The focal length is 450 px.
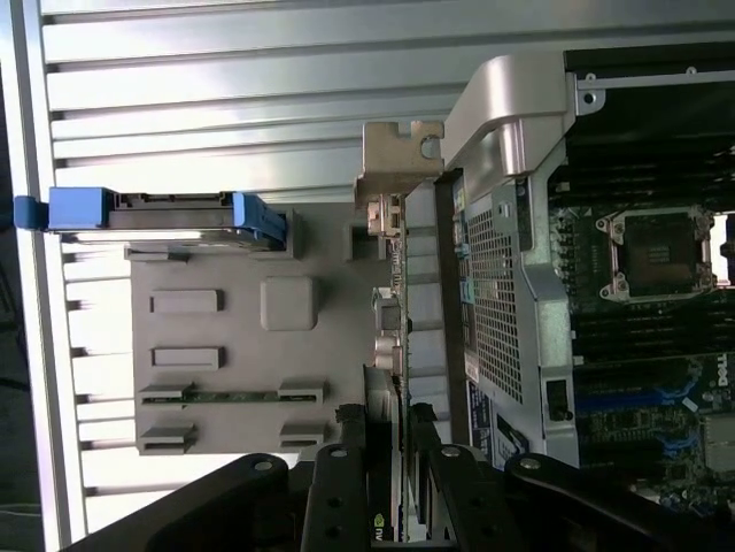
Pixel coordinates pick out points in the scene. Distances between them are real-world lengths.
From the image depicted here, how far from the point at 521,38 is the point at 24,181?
44.0 centimetres

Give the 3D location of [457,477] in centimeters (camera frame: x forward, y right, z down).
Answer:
(9.5, 1.9, 4.1)

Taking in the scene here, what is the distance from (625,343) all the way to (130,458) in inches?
16.83

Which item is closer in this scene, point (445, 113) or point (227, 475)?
point (227, 475)

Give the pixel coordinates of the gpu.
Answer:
[395,332]

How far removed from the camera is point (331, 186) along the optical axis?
38.4cm

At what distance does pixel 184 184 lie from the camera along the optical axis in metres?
0.383

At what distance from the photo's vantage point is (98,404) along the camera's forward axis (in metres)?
0.384

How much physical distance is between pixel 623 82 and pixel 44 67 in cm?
43.9

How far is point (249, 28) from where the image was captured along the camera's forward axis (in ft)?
1.248

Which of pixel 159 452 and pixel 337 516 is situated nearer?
pixel 337 516

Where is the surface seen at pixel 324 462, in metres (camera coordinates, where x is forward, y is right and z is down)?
(0.102, -0.009, 0.041)

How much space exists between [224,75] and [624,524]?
0.407m

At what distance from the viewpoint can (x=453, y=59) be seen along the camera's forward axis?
38.3 cm

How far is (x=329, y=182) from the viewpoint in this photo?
0.384m

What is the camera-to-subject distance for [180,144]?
38.2 centimetres

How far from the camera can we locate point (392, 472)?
0.456 feet

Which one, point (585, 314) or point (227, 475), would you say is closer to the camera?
point (227, 475)
